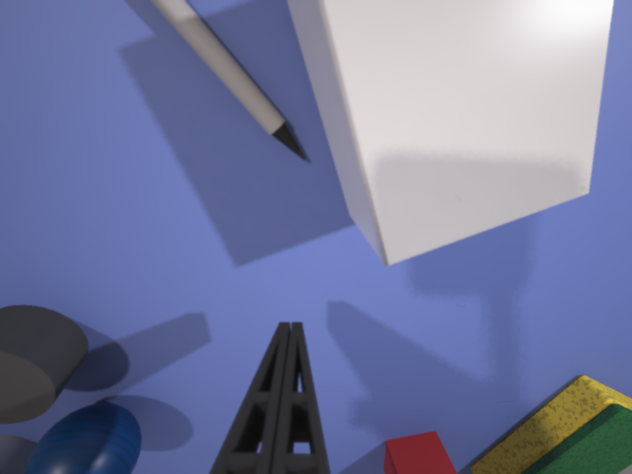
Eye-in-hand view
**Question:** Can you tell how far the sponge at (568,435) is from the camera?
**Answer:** Around 18.3 cm

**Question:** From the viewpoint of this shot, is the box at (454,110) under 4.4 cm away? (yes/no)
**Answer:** No

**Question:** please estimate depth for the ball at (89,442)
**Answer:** Around 11.5 cm

